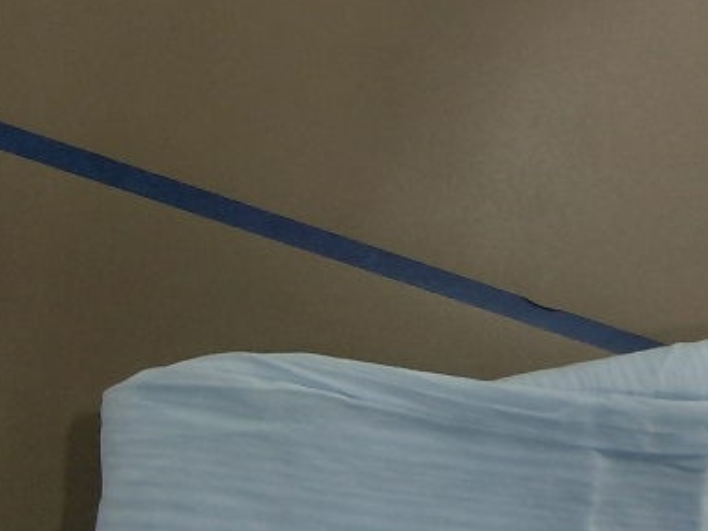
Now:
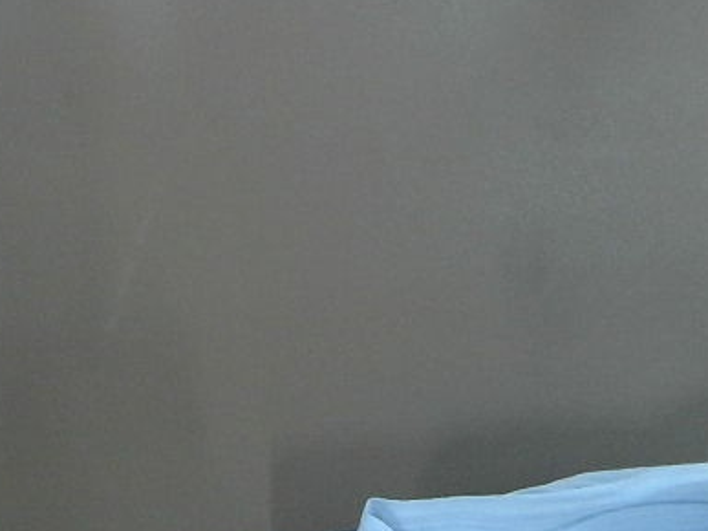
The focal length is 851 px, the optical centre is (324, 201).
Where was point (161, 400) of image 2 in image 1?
[32, 6]
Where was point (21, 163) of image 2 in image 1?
out of view
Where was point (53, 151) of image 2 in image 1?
out of view
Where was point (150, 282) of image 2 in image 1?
out of view
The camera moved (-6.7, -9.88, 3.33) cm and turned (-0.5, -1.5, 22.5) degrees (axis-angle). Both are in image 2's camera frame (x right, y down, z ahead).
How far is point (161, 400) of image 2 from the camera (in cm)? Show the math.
Same point in image 1: (32, 6)
Lens distortion: small
Without the rotation = (32, 6) rotated by (0.5, 1.5, -22.5) degrees = (3, 122)
Parallax in y = 122 - 400 = -278 px
Pixels from centre = 122 - 201 = -79 px
Depth = (focal length * move down - pixels from centre * move ahead) / parallax = (851 * (-9.88) - (-79) * 3.33) / (-278) = (-8407.88 - (-263.07)) / (-278) = -8144.81 / (-278) = 29.3 cm
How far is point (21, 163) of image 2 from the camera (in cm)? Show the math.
Same point in image 1: out of view, so can't triangulate
Estimated depth ~ 32.2 cm
